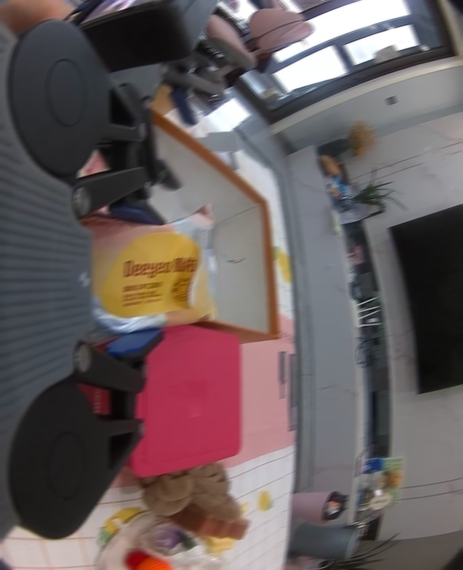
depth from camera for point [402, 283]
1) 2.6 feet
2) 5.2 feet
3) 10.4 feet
2)
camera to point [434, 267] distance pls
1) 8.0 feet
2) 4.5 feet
2)
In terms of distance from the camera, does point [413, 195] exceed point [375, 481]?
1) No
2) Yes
2)
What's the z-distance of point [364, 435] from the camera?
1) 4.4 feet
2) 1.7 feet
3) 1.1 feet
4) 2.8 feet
1)
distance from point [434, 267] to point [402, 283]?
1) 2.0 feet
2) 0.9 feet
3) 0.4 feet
2)
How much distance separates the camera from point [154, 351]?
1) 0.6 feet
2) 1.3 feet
1)
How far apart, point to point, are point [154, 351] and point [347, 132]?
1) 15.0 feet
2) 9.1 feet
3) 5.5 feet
2)
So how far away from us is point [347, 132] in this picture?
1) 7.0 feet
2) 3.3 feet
1)
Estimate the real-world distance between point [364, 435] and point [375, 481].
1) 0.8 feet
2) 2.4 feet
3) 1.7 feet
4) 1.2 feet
4)
